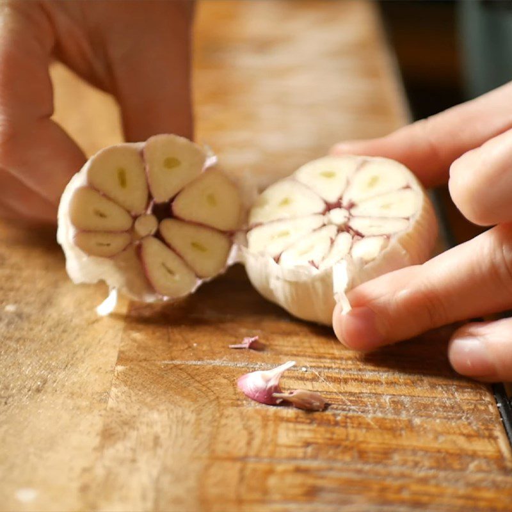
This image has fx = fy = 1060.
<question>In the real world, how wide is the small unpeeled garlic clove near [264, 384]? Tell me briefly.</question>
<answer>Best guess: 0.9 centimetres.</answer>
